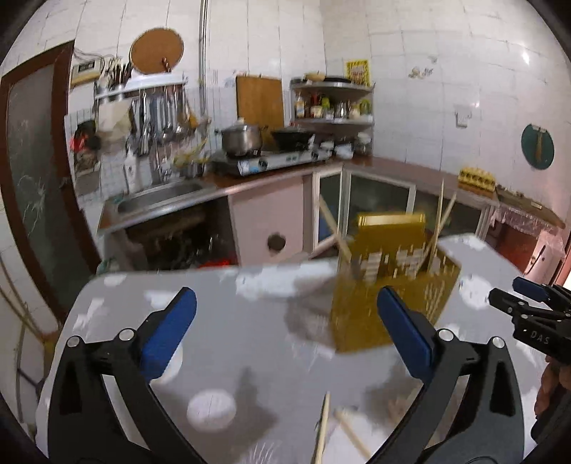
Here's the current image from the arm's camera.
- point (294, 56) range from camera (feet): 5
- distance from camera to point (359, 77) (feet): 5
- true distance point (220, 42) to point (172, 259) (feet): 5
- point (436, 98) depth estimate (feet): 4
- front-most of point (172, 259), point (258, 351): point (258, 351)
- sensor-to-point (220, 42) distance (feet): 4
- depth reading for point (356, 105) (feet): 6
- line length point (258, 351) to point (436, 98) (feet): 6
